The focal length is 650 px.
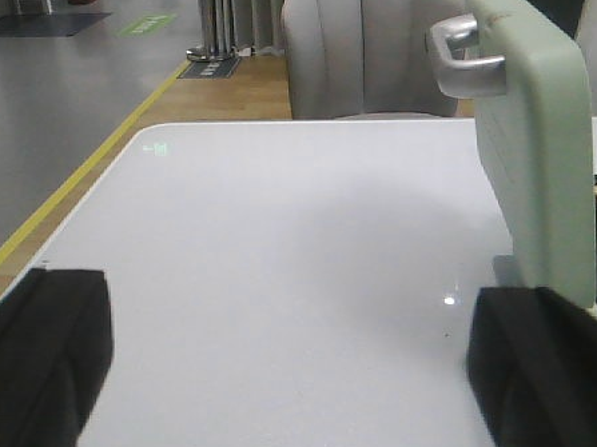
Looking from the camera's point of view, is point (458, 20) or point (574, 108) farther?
point (458, 20)

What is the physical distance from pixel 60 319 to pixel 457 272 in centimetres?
52.6

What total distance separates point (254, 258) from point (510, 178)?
27.8cm

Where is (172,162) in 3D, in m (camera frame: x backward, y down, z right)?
(-0.829, -0.078, -0.160)

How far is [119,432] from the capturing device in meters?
0.447

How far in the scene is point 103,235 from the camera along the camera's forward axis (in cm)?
67.5

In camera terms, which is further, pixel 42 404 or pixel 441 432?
pixel 441 432

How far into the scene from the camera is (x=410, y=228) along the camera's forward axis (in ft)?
2.166

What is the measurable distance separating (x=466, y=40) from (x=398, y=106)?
133.7cm

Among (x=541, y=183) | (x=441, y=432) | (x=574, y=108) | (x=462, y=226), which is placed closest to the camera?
(x=574, y=108)

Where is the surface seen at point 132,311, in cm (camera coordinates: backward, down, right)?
(-56.2, 7.4, -14.0)

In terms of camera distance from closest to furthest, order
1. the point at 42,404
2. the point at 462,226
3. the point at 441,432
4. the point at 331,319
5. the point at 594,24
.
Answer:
the point at 42,404 < the point at 441,432 < the point at 331,319 < the point at 462,226 < the point at 594,24

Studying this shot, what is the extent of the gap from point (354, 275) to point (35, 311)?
505 mm

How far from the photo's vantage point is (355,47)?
1.721 meters

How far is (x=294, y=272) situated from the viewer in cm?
60.0

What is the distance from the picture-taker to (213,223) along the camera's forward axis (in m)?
0.688

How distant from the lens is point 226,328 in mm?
535

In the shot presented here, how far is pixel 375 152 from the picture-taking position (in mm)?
826

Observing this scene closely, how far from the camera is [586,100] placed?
12.93 inches

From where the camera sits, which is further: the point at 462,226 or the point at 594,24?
the point at 594,24

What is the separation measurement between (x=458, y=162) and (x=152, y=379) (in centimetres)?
46.7

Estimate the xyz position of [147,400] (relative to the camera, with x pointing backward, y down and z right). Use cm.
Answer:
(-47.0, 12.3, -10.5)

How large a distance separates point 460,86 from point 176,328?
0.297m
